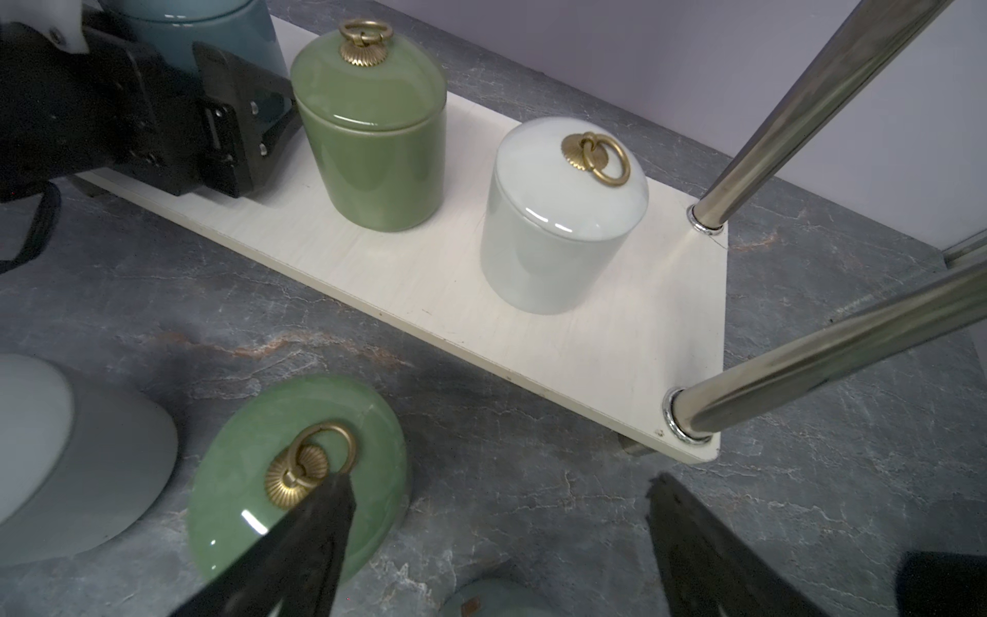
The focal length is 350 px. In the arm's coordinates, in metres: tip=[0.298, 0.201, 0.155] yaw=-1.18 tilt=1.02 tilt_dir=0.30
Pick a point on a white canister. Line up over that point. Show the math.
White canister: pixel (567, 204)
Going straight down, the gripper lands at: (463, 515)
Offset right in the picture ≈ 0.027 m
Offset up in the picture ≈ 0.103 m
Picture right, in the arm's axes = (cos(yaw), sin(yaw)) = (cos(-1.18), sin(-1.18)) = (0.381, -0.925)
Picture up, in the arm's axes = (-sin(yaw), cos(yaw)) = (0.925, 0.381)
Move = offset right · picture right + offset up · picture up = 0.027 · (0.381, -0.925) + 0.103 · (0.925, 0.381) = (0.106, 0.014) m
Target = tip + move = (0.298, 0.201) + (0.106, 0.014) = (0.404, 0.215) m
Length of the move = √(0.106² + 0.014²) = 0.107 m
Lined up to begin with (within 0.02 m)? 0.107 ≥ 0.02, so no
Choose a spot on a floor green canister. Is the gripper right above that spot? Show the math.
Floor green canister: pixel (368, 82)
Going straight down, the gripper lands at: (463, 515)
Offset right in the picture ≈ -0.065 m
Offset up in the picture ≈ 0.157 m
Picture right, in the arm's axes = (cos(yaw), sin(yaw)) = (cos(-1.18), sin(-1.18)) = (0.381, -0.925)
Picture up, in the arm's axes = (-sin(yaw), cos(yaw)) = (0.925, 0.381)
Move = offset right · picture right + offset up · picture up = -0.065 · (0.381, -0.925) + 0.157 · (0.925, 0.381) = (0.120, 0.120) m
Target = tip + move = (0.298, 0.201) + (0.120, 0.120) = (0.418, 0.321) m
Length of the move = √(0.120² + 0.120²) = 0.170 m
Lined up (within 0.02 m)? 0.170 ≥ 0.02, so no
